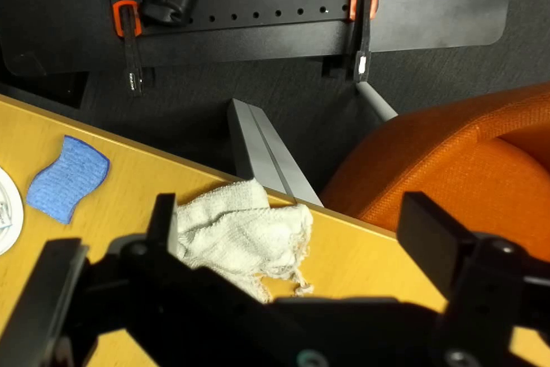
**Question:** If you stretched a string from the black cart at (250,43) straight to the blue wavy sponge at (69,179), how long would it be? Round it.
**Answer:** 29 cm.

**Question:** How wide does the blue wavy sponge measure? Round it.
**Answer:** 6 cm.

**Question:** What distance is there between the white plate at (7,188) and the crumpled white cloth at (245,233)? Round it.
**Answer:** 32 cm.

